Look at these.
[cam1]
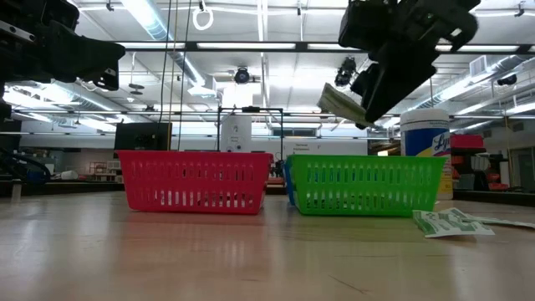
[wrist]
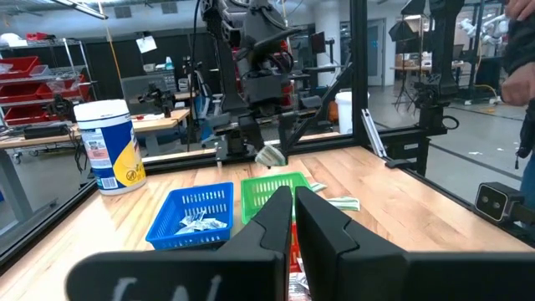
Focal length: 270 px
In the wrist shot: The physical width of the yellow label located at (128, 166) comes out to 0.060 m.
